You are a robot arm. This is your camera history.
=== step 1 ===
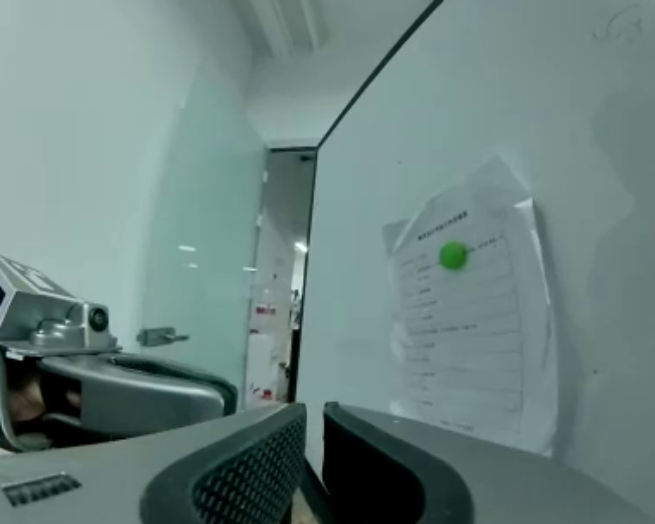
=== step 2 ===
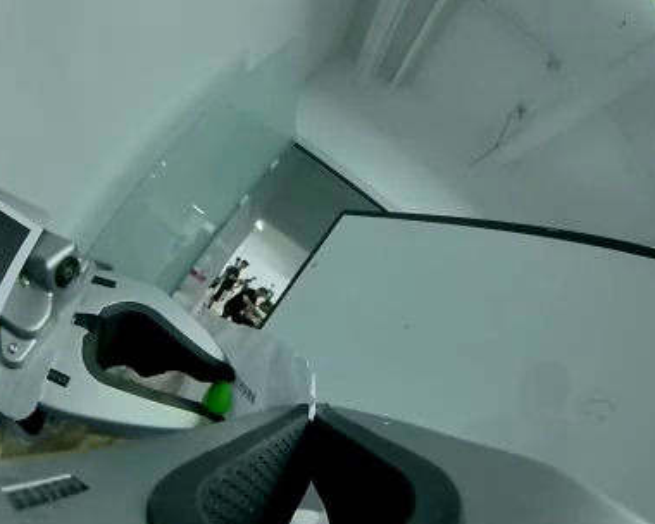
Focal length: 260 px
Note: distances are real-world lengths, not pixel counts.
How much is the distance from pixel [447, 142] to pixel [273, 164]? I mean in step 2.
1.617m
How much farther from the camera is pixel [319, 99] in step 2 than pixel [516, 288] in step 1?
1.813m
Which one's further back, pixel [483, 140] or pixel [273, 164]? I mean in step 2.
pixel [483, 140]
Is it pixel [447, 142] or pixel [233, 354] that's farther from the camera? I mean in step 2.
pixel [447, 142]
